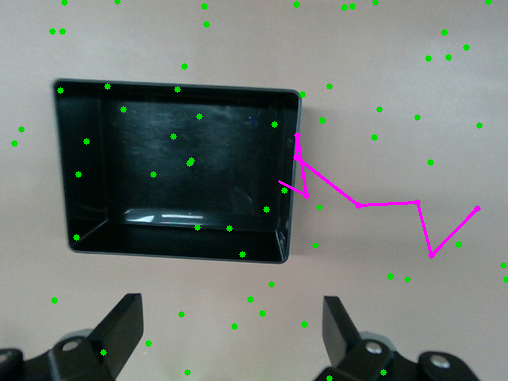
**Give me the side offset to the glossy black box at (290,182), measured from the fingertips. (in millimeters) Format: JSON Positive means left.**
{"left_mm": -62}

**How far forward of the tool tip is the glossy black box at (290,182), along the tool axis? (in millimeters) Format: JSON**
{"result_mm": 280}

